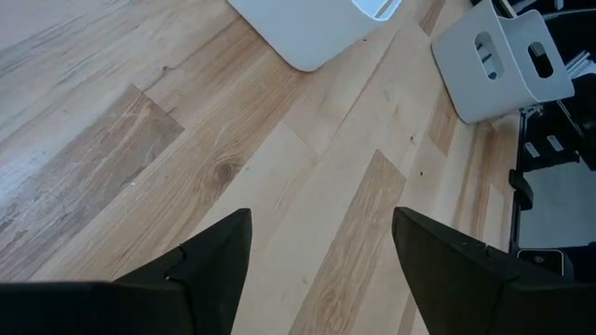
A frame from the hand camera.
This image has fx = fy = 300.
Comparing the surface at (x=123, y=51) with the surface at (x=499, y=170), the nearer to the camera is the surface at (x=123, y=51).
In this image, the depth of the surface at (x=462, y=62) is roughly 36.9 cm.
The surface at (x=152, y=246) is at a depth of 16.3 cm.
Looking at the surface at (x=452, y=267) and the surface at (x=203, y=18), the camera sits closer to the surface at (x=452, y=267).
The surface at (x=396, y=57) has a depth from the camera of 35.1 cm.
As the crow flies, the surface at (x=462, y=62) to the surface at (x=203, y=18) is 31.0 cm.
